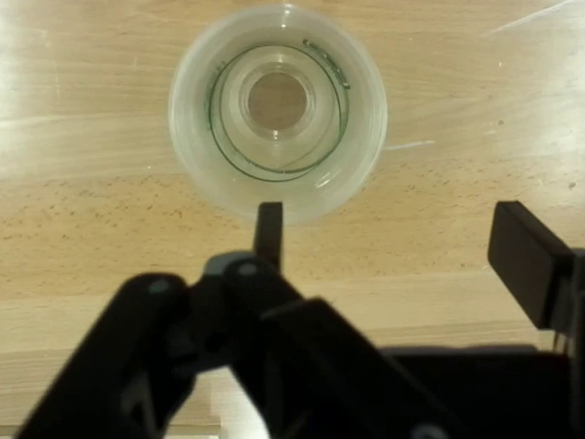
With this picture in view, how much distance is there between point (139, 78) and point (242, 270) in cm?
25.6

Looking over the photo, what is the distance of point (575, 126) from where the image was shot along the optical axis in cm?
35.3

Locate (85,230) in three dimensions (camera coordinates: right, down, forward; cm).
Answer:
(-14.5, 0.8, 36.3)

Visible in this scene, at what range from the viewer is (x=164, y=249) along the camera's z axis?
0.369 m

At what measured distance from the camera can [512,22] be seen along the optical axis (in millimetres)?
333

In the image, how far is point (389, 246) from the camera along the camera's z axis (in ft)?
1.227

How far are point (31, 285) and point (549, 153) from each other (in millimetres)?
382

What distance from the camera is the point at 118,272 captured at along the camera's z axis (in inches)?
14.66

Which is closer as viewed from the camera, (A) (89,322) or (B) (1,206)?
(B) (1,206)

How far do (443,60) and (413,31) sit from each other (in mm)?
28

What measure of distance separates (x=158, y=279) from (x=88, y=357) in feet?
0.080

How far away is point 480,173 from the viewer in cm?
36.0

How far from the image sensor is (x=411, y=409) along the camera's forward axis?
0.071 metres

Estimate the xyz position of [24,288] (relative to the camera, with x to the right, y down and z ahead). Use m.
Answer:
(-0.192, 0.049, 0.374)

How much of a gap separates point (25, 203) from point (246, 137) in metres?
0.158

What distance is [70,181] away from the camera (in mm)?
353

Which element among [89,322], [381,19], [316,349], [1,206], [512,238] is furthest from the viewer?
[89,322]

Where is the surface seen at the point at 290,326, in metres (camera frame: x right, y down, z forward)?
(0.000, 0.019, 0.093)

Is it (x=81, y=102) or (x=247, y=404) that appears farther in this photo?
(x=247, y=404)

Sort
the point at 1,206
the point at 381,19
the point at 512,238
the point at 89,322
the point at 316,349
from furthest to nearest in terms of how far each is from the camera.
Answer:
the point at 89,322
the point at 1,206
the point at 381,19
the point at 512,238
the point at 316,349

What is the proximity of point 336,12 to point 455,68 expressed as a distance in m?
0.088

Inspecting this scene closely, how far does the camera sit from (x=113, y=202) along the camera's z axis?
358mm

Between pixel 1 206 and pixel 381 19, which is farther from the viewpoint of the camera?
pixel 1 206
